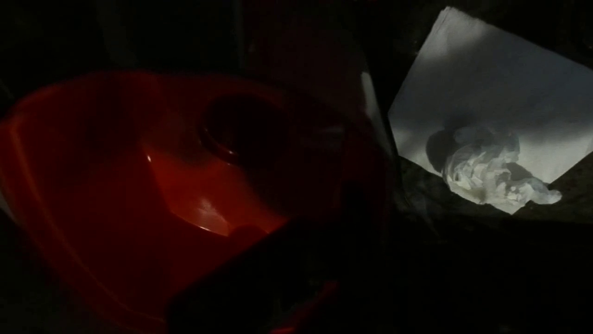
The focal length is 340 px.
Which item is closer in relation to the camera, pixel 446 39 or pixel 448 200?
pixel 446 39

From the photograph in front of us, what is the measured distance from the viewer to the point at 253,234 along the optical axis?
22.1cm

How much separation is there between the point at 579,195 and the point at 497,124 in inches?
3.79

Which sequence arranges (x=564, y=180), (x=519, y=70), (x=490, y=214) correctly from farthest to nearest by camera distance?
(x=490, y=214)
(x=564, y=180)
(x=519, y=70)

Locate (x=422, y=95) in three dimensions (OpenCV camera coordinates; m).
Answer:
(0.116, -0.068, 0.318)

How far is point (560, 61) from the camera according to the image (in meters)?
0.251

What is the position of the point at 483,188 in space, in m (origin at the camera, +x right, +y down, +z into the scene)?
(0.171, 0.018, 0.315)

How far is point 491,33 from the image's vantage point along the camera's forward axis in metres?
0.262

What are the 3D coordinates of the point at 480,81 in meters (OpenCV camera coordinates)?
(0.153, -0.073, 0.286)

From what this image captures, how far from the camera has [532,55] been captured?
0.257 m

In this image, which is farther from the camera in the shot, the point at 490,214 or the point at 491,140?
the point at 490,214

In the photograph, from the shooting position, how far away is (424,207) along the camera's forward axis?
1.286 feet

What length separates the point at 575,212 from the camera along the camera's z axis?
12.19 inches

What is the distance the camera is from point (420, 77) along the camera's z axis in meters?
0.309

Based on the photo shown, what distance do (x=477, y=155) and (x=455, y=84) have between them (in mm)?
66

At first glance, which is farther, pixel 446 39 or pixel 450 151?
pixel 450 151

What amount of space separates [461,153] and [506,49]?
0.298 ft

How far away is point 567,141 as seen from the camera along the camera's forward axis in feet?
0.918

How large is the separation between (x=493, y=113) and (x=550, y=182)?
8.4 centimetres

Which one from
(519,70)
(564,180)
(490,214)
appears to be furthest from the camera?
(490,214)

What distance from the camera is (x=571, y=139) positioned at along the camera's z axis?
277 mm

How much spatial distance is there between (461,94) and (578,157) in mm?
106
